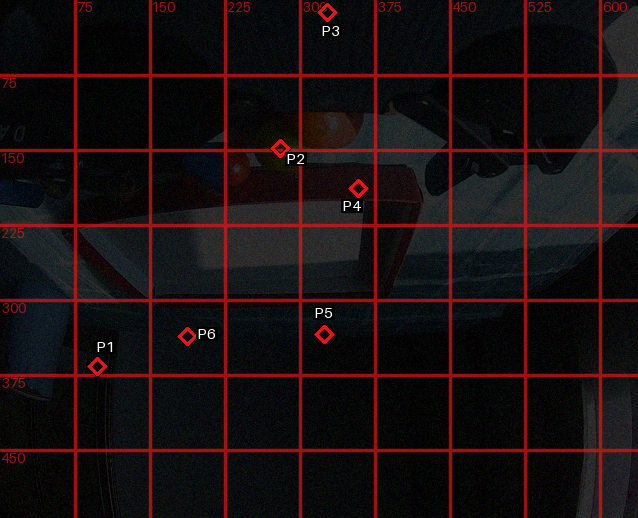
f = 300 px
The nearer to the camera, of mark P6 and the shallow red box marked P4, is the shallow red box marked P4.
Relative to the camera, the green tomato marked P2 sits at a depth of six inches.
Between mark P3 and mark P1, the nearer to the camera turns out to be mark P3.
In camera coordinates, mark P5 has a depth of twenty-five inches.
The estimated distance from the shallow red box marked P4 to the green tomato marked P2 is two inches.
